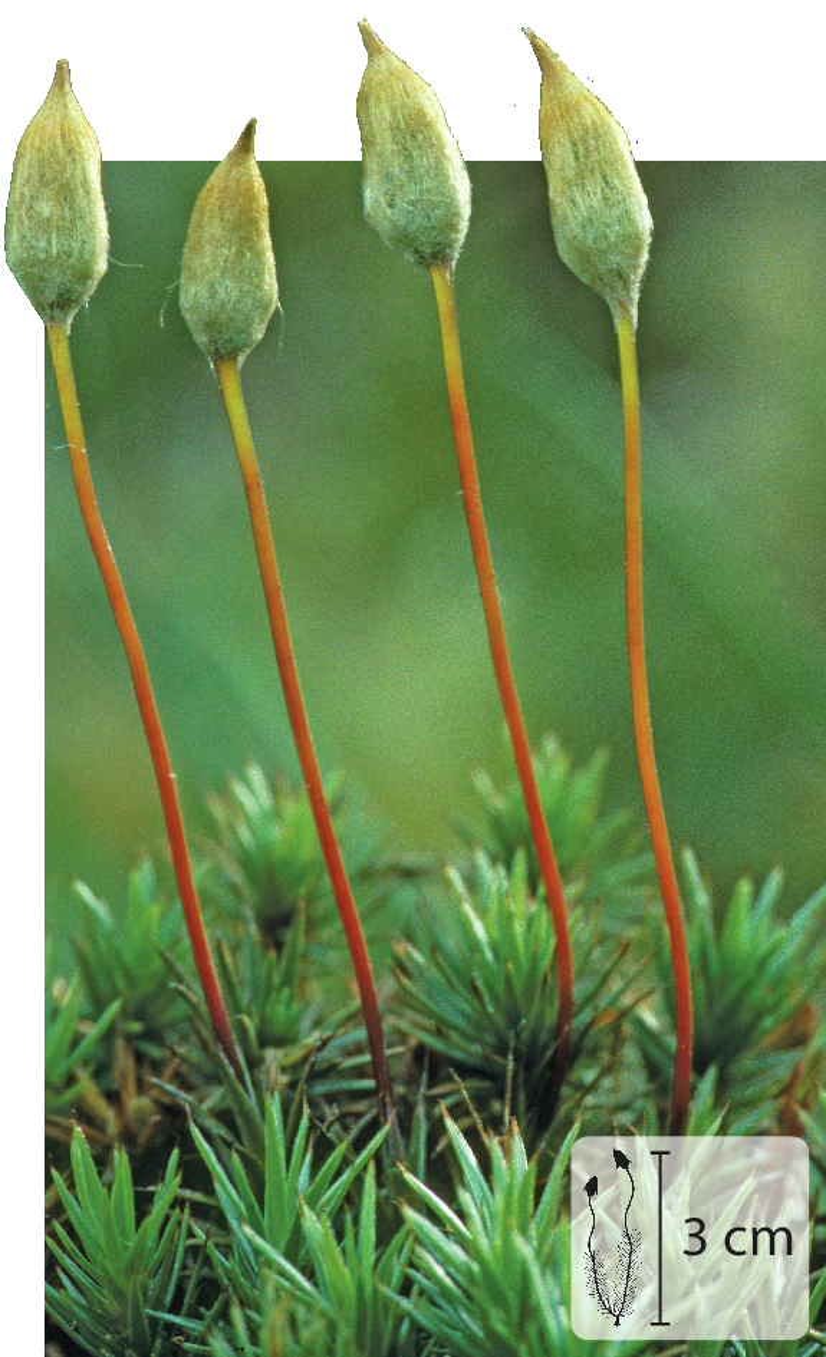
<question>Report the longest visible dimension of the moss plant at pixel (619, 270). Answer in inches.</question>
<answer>1.0 in</answer>
